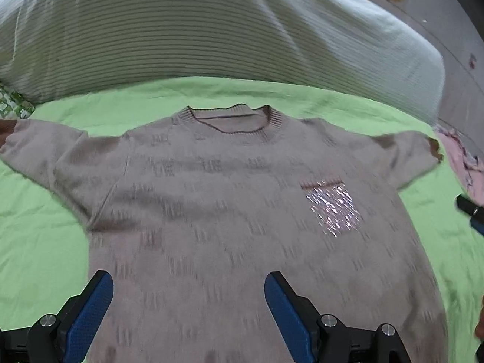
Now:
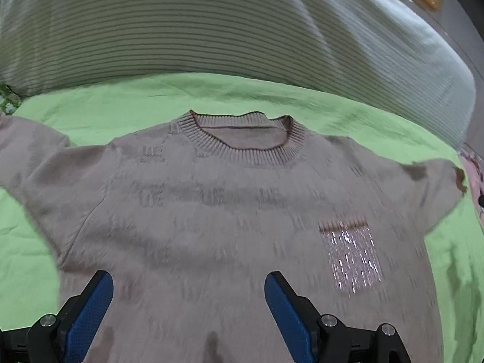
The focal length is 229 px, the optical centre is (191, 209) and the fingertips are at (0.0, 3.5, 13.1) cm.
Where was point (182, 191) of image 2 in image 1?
[188, 164]
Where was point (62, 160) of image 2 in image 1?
[85, 146]
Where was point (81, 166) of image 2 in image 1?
[101, 152]
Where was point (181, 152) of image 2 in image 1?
[183, 137]
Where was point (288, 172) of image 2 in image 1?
[271, 147]
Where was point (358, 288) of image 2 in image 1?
[342, 229]
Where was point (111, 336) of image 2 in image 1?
[139, 277]
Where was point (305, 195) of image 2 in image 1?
[286, 162]
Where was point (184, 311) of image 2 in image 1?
[199, 250]
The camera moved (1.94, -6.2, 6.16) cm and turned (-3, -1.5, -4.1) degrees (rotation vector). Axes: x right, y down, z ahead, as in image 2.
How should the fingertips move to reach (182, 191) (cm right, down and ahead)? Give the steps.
Same point in image 1: (188, 164)
Lens distortion: small
Without the rotation = (188, 164) rotated by (3, 1.5, 4.1) degrees = (198, 152)
Parallax in y = 152 − 191 = -39 px
Pixels from centre = 152 − 209 = -57 px
Depth = (focal length × move down − pixels from centre × move ahead) / parallax = (229 × (-6.2) − (-57) × 6.16) / (-39) = (-1419.8 − (-351.12)) / (-39) = -1068.68 / (-39) = 27.4 cm
Right of the camera = (x − centre x) × depth / focal length = (182 − 191) × 27.4 / 229 = -1.1 cm
Down from the camera = (y − centre y) × depth / focal length = (191 − 209) × 27.4 / 229 = -2.2 cm
Offset = (right, down, depth) − fingertips = (-1.1, -2.2, 27.4) − (0.0, 3.5, 13.1) = (-1.1, -5.7, 14.3) cm
Between the fingers? no
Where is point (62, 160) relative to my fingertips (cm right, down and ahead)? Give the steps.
Same point in image 1: (85, 146)
Lens distortion: too large to triangulate
Depth by eye ≈ 28.9 cm
Right of the camera ≈ -18.7 cm
Down from the camera ≈ -7.1 cm
Offset = (right, down, depth) − fingertips = (-18.7, -7.1, 28.9) − (0.0, 3.5, 13.1) = (-18.7, -10.6, 15.8) cm
Between the fingers? no
